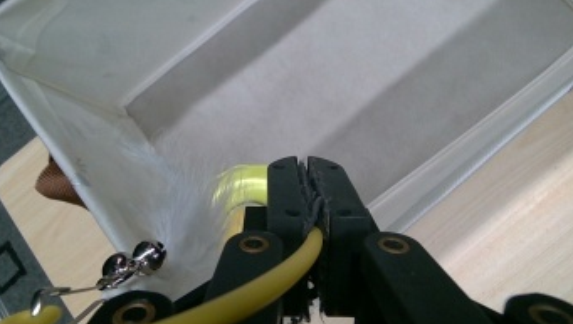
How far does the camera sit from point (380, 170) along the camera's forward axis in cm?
38.9

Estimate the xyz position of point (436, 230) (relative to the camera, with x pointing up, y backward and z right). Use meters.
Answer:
(-0.072, -0.384, 0.155)

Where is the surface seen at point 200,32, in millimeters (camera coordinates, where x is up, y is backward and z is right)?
(148, -416, -98)

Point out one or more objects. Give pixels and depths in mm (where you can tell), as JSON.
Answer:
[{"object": "metal clasp", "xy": [135, 262]}, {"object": "box", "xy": [123, 61], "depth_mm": 364}, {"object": "thin yellow cord", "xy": [268, 284]}]

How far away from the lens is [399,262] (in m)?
0.069

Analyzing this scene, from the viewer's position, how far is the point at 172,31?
0.381 metres

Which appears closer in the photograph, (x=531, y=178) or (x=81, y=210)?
(x=531, y=178)

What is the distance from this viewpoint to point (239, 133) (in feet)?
1.329

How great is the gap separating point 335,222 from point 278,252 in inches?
0.65

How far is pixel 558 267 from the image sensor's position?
0.371 meters

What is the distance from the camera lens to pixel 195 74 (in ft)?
1.367

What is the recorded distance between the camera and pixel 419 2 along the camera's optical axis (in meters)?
0.409

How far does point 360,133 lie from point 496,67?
157mm

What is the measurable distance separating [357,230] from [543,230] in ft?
1.263

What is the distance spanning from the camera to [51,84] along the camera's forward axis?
0.290 metres

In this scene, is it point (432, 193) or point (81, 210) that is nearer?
point (432, 193)

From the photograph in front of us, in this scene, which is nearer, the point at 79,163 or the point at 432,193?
the point at 432,193

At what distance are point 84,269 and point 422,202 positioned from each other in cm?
38.1
